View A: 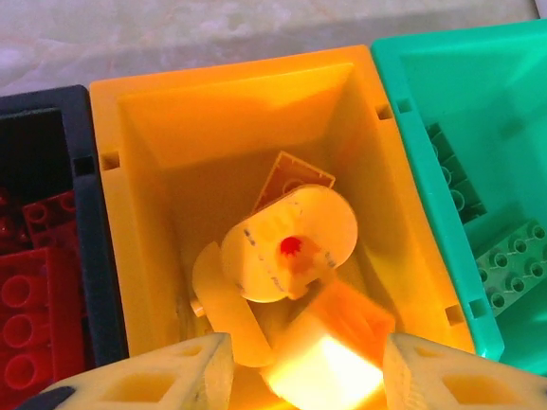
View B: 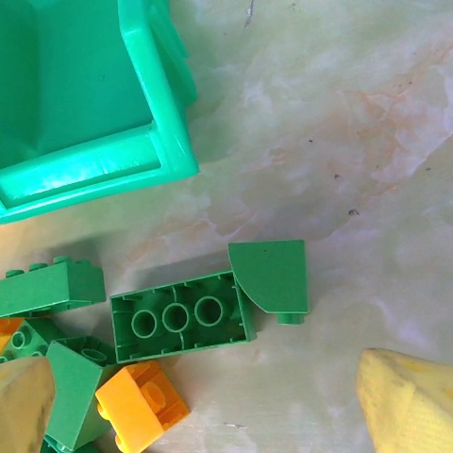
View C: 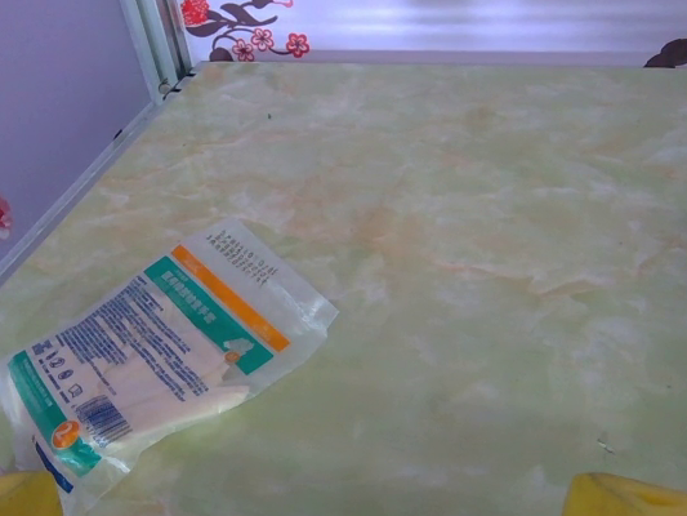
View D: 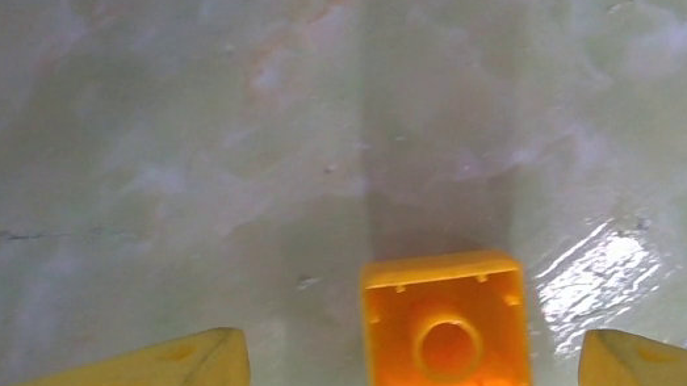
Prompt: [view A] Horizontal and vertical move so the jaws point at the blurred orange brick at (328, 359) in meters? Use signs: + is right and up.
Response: (0.008, -0.043)

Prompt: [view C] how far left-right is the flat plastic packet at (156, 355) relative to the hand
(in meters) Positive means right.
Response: -0.061

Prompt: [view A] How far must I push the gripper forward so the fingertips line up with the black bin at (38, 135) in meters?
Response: 0.078

